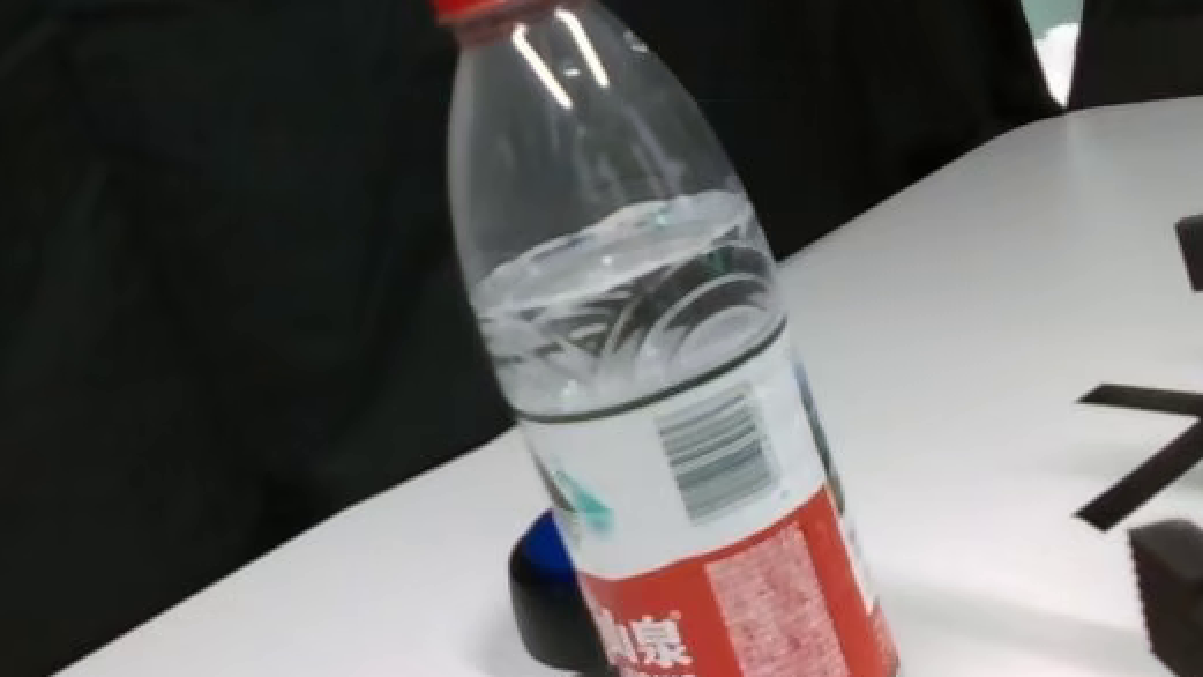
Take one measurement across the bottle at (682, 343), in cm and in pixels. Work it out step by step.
Real span ≈ 6.0 cm
Opposite edges: (512, 406), (783, 307)
Span in the image = √((783 − 512)² + (406 − 307)²) = 289 px
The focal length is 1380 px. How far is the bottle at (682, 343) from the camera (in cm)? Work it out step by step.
Distance = focal length × real span ÷ span in the image = 1380 × 6.0 ÷ 289 = 28.7 cm
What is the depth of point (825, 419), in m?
0.565
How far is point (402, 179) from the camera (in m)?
0.650
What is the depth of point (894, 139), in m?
0.870
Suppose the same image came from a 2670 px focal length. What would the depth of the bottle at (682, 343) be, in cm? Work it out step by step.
Distance = focal length × real span ÷ span in the image = 2670 × 6.0 ÷ 289 = 55.4 cm
